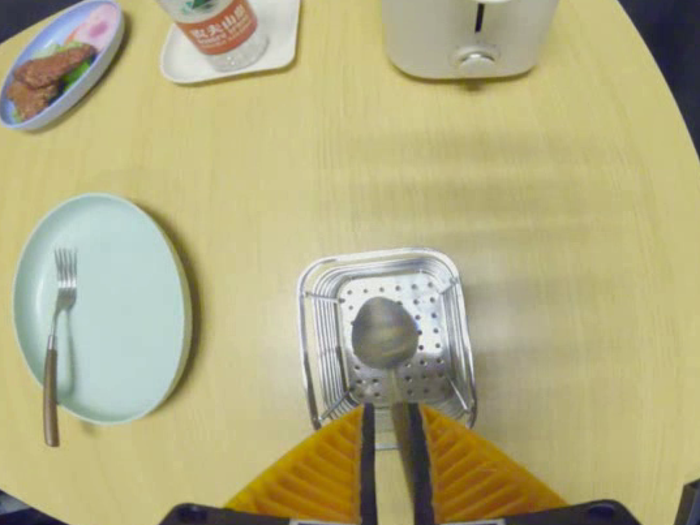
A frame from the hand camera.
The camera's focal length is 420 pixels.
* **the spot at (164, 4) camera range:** 22.3 cm
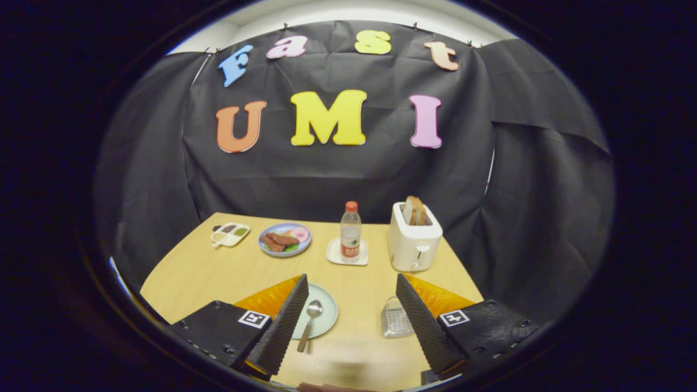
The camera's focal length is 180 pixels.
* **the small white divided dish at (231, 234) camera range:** 57.9 cm
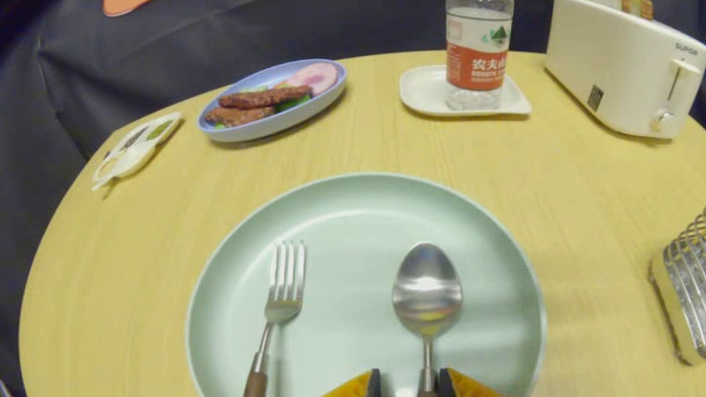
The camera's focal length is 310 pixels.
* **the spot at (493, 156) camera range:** 25.6 cm
